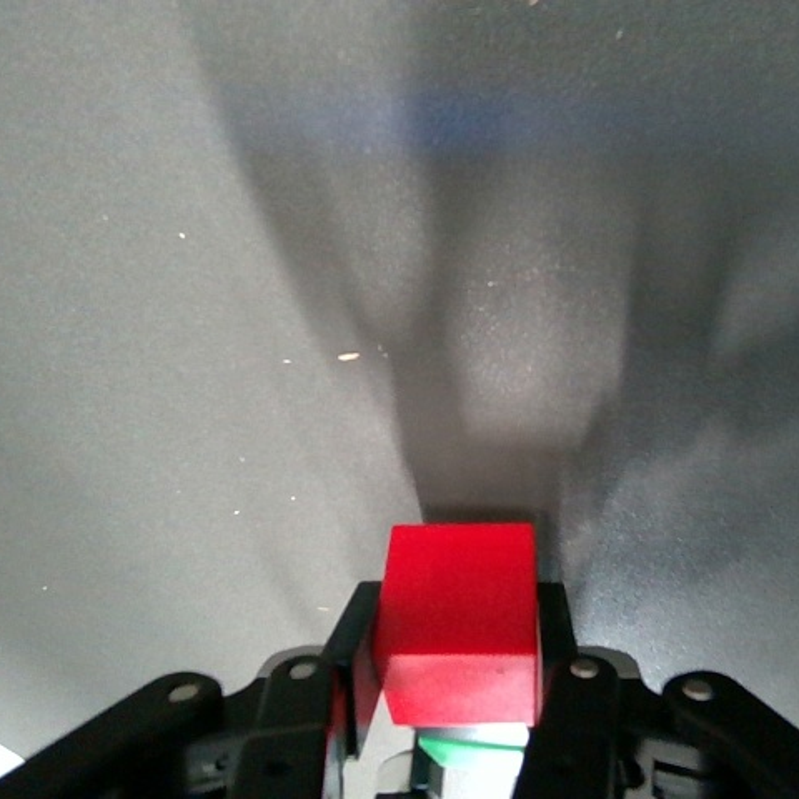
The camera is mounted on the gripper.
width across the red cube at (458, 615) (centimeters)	3.3
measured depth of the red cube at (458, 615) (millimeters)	133
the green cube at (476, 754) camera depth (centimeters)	16.4
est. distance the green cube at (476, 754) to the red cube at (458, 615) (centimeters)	5.6
